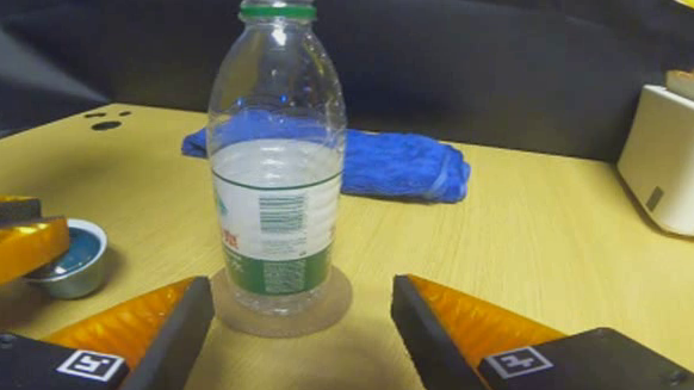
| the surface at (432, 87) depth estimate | 51 centimetres |
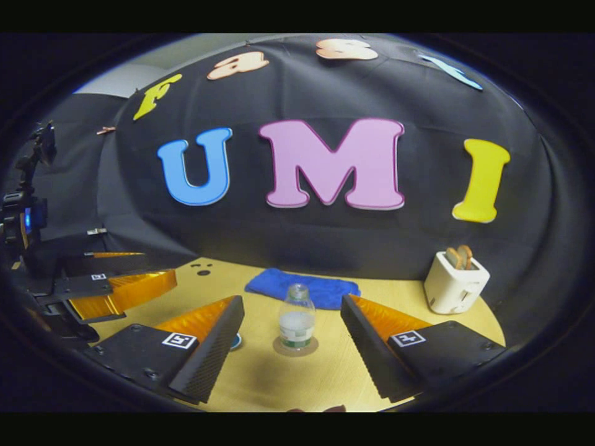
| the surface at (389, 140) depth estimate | 42 centimetres |
